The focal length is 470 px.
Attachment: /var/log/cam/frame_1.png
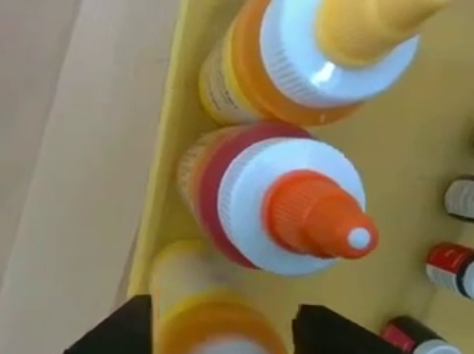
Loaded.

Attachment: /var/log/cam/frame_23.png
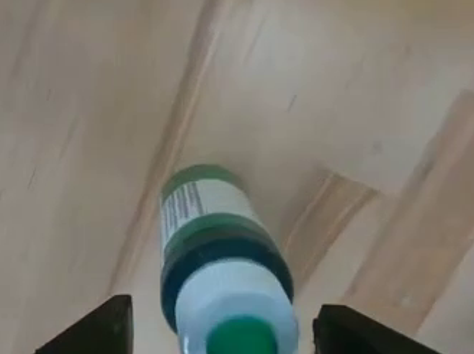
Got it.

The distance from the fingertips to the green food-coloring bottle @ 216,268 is 1.2 cm.
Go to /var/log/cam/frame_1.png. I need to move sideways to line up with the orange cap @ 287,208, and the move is 0.8 cm right.
